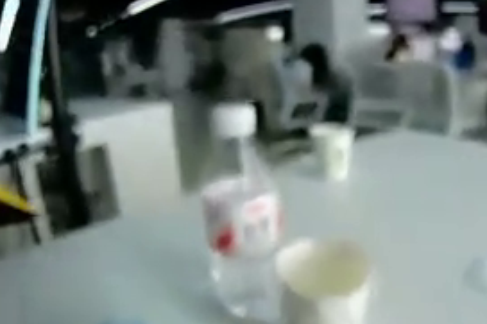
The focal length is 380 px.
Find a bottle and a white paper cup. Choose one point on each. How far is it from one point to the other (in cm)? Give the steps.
Bottle: pixel (240, 197), depth ≈ 28.1 cm
White paper cup: pixel (323, 276), depth ≈ 26.4 cm
Difference across the image ≈ 8.1 cm
Depth difference = 28.1 − 26.4 = 1.7 cm
Distance = √(difference across the image² + depth difference²) = √(8.1² + 1.7²) = 8.3 cm
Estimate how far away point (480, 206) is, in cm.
50.8
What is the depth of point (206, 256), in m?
0.423
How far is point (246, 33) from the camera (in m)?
5.292
